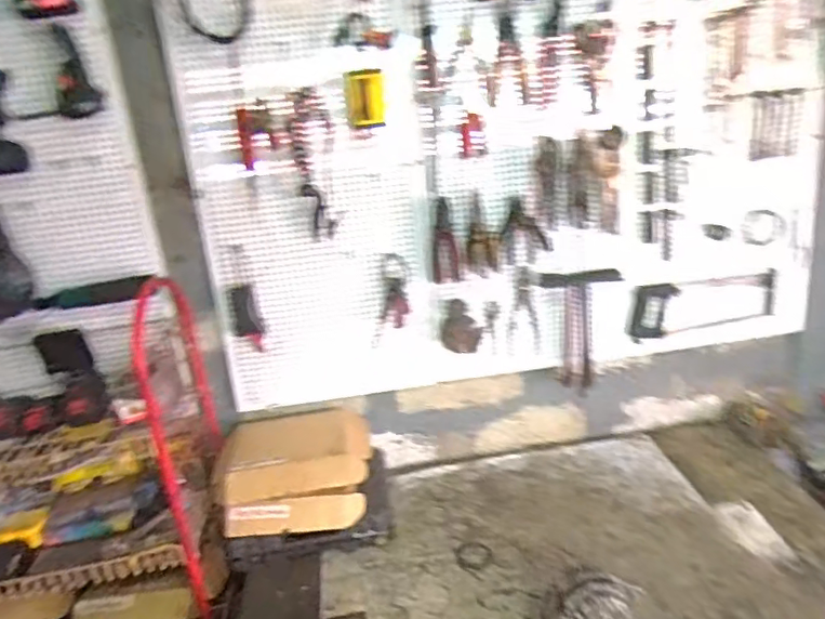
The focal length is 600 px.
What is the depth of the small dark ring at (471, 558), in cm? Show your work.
Edge pixels: (454, 556), (494, 556)
Physical span across the view ≈ 8.7 cm
Apparent span = 494 - 454 = 40 px
Distance = focal length · physical span / apparent span = 600 · 8.7 / 40 = 130.5 cm
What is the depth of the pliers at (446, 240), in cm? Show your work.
Edge pixels: (441, 196), (446, 282)
Physical span across the view ≈ 20.6 cm
Apparent span = √((446 - 441)² + (282 - 196)²) = 86 px
Distance = focal length · physical span / apparent span = 600 · 20.6 / 86 = 143.7 cm
